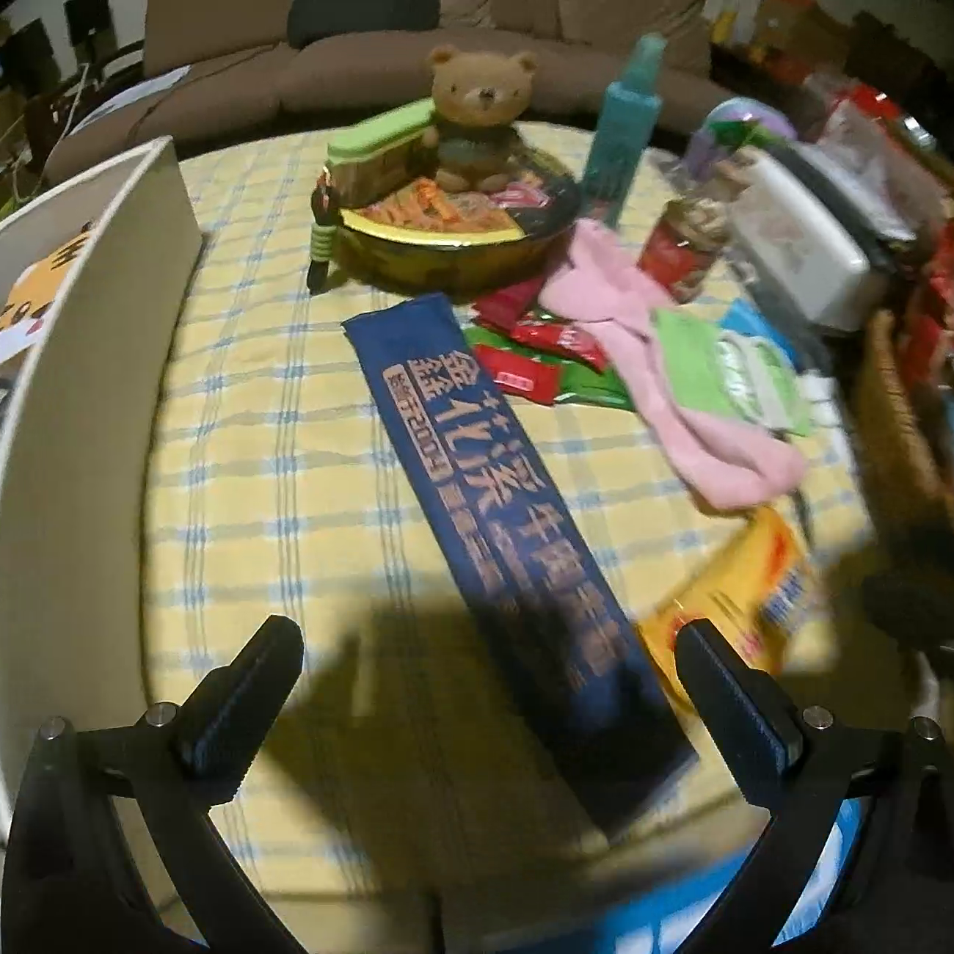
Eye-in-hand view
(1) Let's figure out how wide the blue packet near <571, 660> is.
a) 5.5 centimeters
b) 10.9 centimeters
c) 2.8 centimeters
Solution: a
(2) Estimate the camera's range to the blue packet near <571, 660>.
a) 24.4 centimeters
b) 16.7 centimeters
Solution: b
